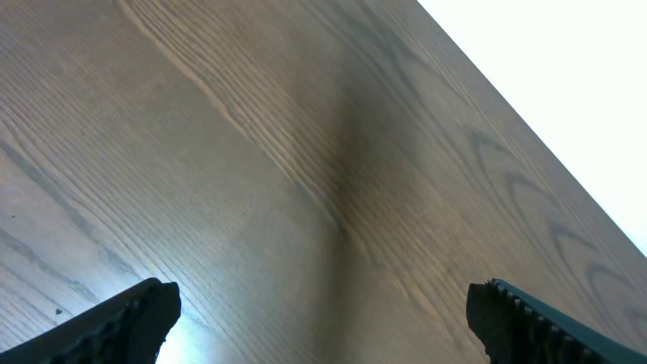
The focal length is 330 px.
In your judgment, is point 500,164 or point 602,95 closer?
point 602,95

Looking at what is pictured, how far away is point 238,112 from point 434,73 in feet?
0.99

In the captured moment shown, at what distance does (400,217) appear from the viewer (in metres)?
0.45

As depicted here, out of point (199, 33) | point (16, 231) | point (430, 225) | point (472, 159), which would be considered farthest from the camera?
point (472, 159)

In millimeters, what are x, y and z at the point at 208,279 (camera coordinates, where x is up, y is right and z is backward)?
(-110, -133, -370)

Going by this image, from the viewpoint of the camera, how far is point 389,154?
46.1 centimetres

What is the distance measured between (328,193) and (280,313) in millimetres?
156

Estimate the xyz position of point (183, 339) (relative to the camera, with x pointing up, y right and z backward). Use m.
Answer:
(-0.171, -0.155, -0.354)

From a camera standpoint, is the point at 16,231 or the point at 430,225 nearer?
the point at 16,231

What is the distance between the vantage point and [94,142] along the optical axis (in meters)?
0.36

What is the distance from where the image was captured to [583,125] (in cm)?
47.8

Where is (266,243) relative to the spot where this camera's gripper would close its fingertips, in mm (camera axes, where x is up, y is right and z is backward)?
(-39, -71, -299)

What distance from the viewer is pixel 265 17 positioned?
1.450 feet

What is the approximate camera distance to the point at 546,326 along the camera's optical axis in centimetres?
7.0

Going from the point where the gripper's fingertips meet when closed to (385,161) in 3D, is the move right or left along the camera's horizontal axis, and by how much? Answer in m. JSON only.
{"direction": "right", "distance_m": 0.084}

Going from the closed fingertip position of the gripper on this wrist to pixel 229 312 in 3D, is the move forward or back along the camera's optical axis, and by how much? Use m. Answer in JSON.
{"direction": "forward", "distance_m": 0.276}

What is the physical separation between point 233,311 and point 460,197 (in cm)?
34.5

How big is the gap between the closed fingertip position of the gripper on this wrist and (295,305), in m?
0.32

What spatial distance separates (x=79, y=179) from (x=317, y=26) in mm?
352

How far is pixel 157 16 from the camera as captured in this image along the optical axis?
402 mm

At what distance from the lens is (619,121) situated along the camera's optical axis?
441 millimetres

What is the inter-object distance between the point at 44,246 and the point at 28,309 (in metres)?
0.06

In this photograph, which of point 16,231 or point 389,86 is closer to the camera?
point 16,231

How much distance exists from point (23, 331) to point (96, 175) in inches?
6.44

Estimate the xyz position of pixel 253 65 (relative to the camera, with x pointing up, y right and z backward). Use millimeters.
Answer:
(152, -95, -426)

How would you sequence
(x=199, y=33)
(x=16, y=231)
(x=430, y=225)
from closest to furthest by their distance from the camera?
(x=16, y=231), (x=199, y=33), (x=430, y=225)

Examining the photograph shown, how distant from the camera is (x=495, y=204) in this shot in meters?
0.50
